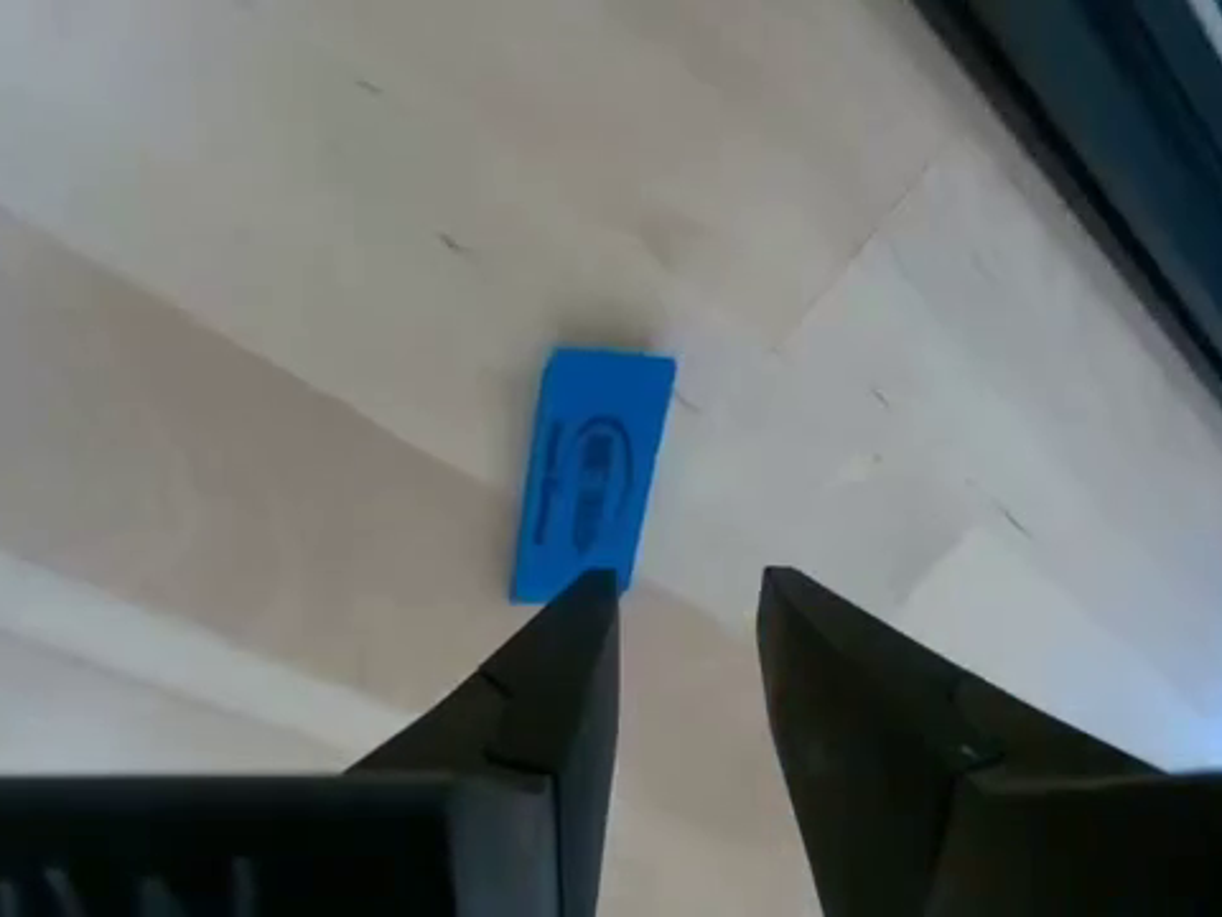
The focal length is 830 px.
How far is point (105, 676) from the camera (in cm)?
13.6
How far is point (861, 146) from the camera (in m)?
0.129
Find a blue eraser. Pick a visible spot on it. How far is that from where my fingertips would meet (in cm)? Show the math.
Where the fingertips would meet: at (682, 610), depth ≈ 11.0 cm
Blue eraser: at (607, 385), depth ≈ 13.0 cm
Forward = object depth − fingertip depth = 13.0 − 11.0 = 2.0 cm
Right of the fingertips ≈ -1.0 cm
Down from the fingertips ≈ -3.2 cm
Straight-line distance = √(forward² + right² + down²) = √(2.0² + (-1.0)² + (-3.2)²) = 3.9 cm
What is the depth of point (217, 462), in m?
0.125
